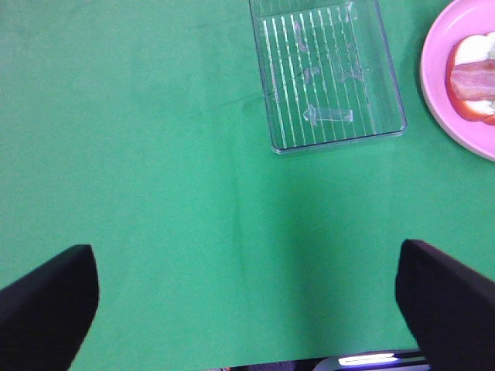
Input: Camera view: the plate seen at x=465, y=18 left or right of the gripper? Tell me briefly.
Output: The plate is positioned to the gripper's right.
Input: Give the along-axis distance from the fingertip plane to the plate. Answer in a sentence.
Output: To be level with the plate, the gripper must still advance 35.4 centimetres.
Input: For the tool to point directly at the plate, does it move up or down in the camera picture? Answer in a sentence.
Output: In the camera picture, the vertical way to aim at the plate is up.
